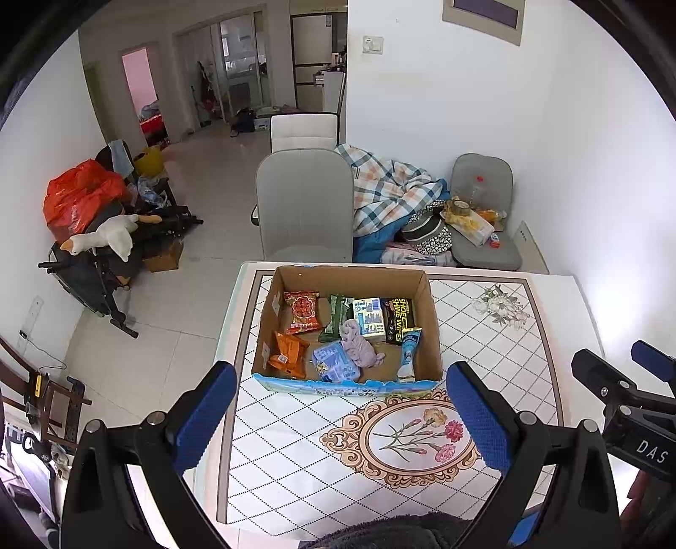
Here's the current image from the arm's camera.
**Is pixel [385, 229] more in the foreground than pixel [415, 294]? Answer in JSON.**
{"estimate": false}

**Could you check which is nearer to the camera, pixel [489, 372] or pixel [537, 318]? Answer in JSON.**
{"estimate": "pixel [489, 372]"}

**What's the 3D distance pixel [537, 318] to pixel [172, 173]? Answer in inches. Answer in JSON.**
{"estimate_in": 143.6}

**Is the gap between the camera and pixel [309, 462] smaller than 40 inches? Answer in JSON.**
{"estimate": true}

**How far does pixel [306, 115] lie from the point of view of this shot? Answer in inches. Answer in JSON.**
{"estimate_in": 46.5}

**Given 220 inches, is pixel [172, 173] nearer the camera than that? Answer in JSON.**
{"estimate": true}

